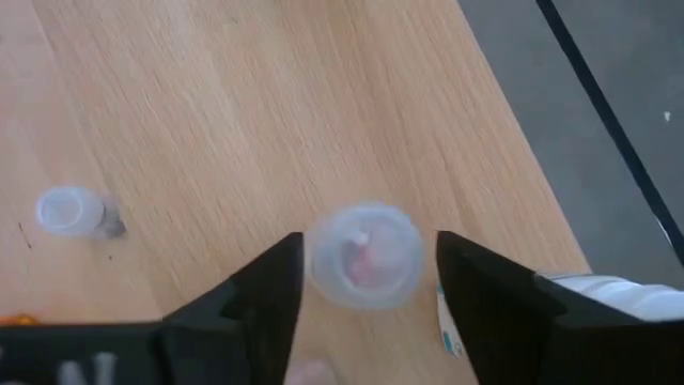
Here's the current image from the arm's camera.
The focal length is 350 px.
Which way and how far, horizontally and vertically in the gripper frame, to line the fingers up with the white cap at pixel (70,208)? Left 181 mm and down 29 mm
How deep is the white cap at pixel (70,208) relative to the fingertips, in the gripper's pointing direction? 102 mm
